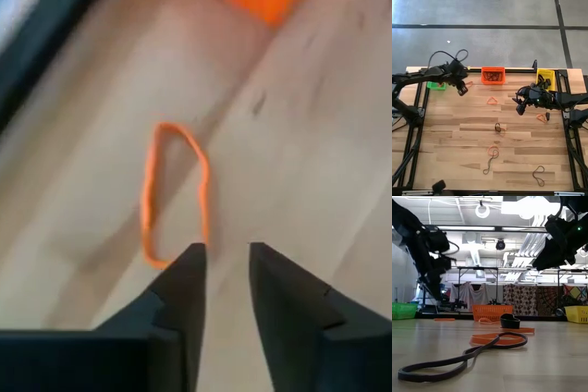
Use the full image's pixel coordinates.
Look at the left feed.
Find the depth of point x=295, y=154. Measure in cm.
18.2
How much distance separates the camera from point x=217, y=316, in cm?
17.4
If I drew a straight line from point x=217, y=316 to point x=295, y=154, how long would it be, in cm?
9.1
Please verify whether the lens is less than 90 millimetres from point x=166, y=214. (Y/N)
N
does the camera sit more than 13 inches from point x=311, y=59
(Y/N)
N
